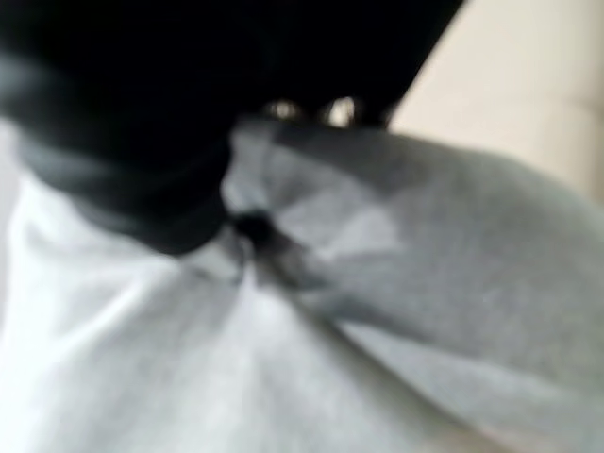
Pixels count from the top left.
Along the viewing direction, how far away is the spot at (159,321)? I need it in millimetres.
100 millimetres
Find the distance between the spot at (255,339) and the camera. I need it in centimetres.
9.6 centimetres
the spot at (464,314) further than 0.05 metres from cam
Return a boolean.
True
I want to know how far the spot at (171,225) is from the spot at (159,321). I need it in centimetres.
4.6 centimetres
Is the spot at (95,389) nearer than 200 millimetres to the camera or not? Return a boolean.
True
